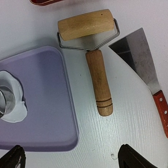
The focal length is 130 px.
Query: Shift the hand to face the wooden roller at (97, 73): how much over and up or down? A rough figure will do.
Result: right by 0.04 m / up by 0.02 m
Query: How far apart sideways are the gripper tips and the red handle at (164, 114), and in what direction? A rough figure will do.
Result: right by 0.18 m
Query: Is the red handle at (164, 114) still farther away than 0.14 m along the line the tool tip is pointing?
Result: no
Query: remaining fingertip advance to the wooden roller at (97, 73)? A rough figure will do.
Result: 0.13 m
